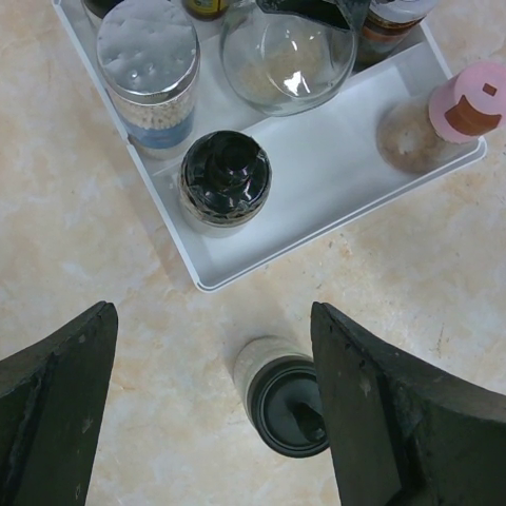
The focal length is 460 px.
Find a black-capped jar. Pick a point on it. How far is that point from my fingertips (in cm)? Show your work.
Where the fingertips would meet: pixel (211, 312), depth ≈ 14.9 cm
Black-capped jar: pixel (225, 171), depth ≈ 28.2 cm
Forward = object depth − fingertip depth = 28.2 − 14.9 = 13.3 cm
Right of the fingertips ≈ 0.8 cm
Down from the fingertips ≈ -7.0 cm
Straight-line distance = √(forward² + right² + down²) = √(13.3² + 0.8² + (-7.0)²) = 15.1 cm
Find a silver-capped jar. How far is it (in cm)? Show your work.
Position in the image: (147, 41)
Opposite edges: (103, 79), (196, 79)
Apparent span = 196 − 103 = 93 px
Physical span ≈ 5.1 cm
Depth = focal length × physical span / apparent span = 460 × 5.1 / 93 = 25.2 cm
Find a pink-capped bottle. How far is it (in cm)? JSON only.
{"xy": [432, 127], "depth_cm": 33.5}
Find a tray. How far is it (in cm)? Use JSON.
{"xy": [336, 181], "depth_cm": 40.9}
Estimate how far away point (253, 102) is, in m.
0.351
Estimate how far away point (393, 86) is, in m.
0.414
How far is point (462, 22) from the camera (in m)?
0.424
